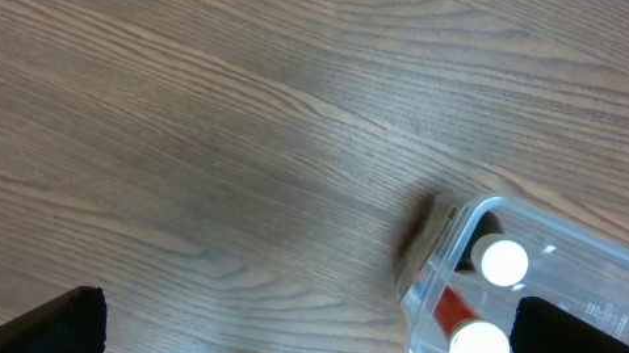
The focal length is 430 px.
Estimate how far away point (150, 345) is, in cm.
38.5
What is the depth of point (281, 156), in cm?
37.3
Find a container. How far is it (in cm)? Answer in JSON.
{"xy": [623, 291], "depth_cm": 38.7}
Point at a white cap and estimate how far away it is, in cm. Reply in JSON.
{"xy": [499, 257], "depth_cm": 26.5}
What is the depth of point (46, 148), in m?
0.37
